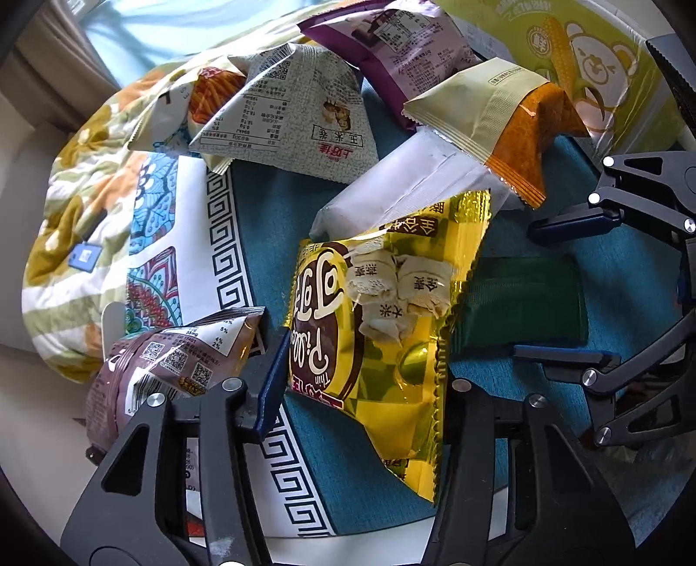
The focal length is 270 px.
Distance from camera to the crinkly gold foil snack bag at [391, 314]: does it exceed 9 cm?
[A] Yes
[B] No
[B]
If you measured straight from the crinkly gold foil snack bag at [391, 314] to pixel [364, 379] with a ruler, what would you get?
2 cm
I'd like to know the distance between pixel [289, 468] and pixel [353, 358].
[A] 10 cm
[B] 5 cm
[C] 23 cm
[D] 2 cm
[A]
